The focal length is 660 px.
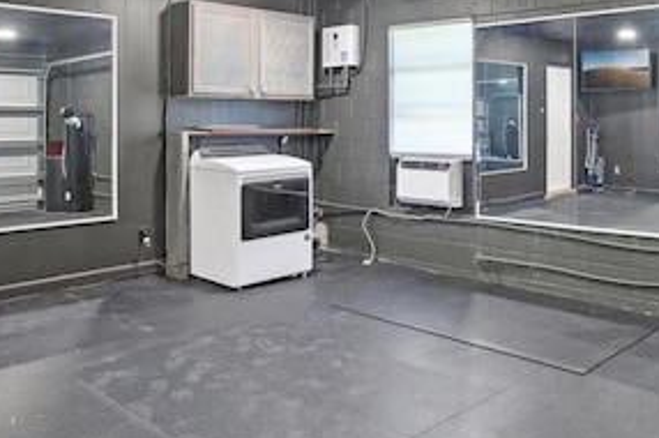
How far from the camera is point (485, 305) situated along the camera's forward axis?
495 centimetres

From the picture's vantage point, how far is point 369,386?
3620mm

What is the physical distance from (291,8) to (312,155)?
1.56 m

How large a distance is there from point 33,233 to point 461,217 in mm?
3362

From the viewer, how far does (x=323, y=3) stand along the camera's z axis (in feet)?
22.8

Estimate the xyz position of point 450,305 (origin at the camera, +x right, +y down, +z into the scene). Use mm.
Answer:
(914, 627, 4999)

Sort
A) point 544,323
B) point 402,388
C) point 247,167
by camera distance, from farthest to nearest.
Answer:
point 247,167, point 544,323, point 402,388

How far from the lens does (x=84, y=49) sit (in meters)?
6.00

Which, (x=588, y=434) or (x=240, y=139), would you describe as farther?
(x=240, y=139)

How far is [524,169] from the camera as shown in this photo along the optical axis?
5.81 metres

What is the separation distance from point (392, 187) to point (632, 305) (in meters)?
2.63

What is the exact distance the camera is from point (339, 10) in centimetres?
677

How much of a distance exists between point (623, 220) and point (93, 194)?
14.3 feet

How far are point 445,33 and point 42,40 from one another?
3.25 meters

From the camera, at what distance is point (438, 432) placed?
10.0 feet

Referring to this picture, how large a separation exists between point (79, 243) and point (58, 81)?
132 centimetres

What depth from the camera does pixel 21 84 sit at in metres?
5.73

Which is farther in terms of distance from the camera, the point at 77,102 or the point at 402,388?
the point at 77,102

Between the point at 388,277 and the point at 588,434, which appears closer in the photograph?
the point at 588,434

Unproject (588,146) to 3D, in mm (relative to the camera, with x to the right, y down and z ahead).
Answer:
(2156, -585, 5232)

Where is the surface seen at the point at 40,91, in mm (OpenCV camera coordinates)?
(-2196, -1059, 5826)

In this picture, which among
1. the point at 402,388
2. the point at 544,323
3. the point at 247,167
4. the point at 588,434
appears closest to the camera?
the point at 588,434

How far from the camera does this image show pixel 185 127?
641 cm
